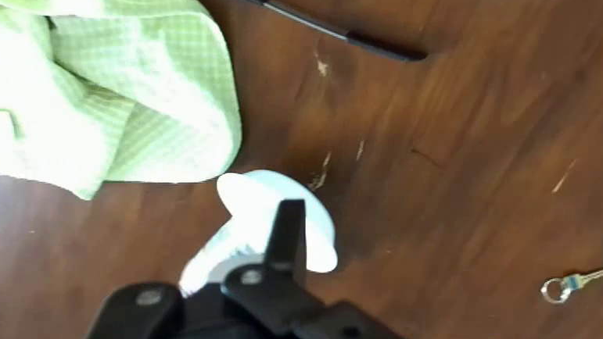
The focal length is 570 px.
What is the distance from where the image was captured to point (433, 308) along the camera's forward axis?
2.049 feet

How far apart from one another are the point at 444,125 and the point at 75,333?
0.54m

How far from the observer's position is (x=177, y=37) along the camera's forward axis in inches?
20.31

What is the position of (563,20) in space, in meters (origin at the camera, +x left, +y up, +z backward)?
(-0.221, 0.126, -0.463)

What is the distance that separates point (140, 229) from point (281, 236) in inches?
21.72

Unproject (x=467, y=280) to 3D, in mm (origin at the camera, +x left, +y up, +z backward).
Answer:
(-176, -118, -599)

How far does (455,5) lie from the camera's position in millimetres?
476

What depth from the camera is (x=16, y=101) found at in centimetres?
59.9

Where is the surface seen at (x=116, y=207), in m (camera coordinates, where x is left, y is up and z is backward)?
(0.200, -0.041, -0.651)

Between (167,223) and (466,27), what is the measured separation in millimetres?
377

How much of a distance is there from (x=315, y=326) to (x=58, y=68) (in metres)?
0.50

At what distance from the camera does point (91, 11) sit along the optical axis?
18.95 inches

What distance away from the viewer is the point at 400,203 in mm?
574

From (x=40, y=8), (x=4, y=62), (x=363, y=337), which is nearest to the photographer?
(x=363, y=337)

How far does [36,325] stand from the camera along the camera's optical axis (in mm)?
766

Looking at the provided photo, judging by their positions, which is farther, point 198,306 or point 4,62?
point 4,62

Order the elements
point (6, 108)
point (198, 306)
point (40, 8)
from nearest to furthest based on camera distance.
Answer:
1. point (198, 306)
2. point (40, 8)
3. point (6, 108)

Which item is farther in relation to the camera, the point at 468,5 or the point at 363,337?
the point at 468,5

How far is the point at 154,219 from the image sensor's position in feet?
2.13

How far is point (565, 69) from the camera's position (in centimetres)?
48.0

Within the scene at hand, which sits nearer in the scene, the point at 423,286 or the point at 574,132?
the point at 574,132

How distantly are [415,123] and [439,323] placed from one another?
24.3 cm

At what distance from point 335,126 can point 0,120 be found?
34.4cm
